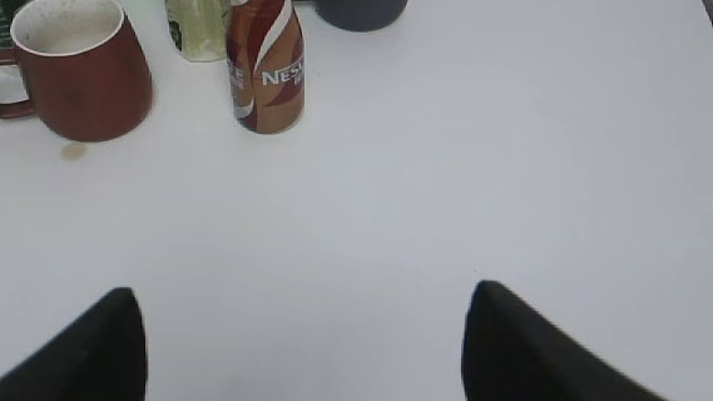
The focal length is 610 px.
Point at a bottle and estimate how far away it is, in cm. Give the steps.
Location: (266, 40)
Edges: (230, 32), (300, 27)
Size in the image = √((300 − 230)² + (32 − 27)²) = 70 px
True size ≈ 4.7 cm
Depth = focal length × true size ÷ size in the image = 610 × 4.7 ÷ 70 = 41.0 cm
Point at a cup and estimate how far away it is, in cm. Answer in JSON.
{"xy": [113, 84], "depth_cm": 43.5}
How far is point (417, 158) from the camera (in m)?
0.460
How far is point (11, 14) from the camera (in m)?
0.470
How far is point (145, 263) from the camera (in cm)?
40.6
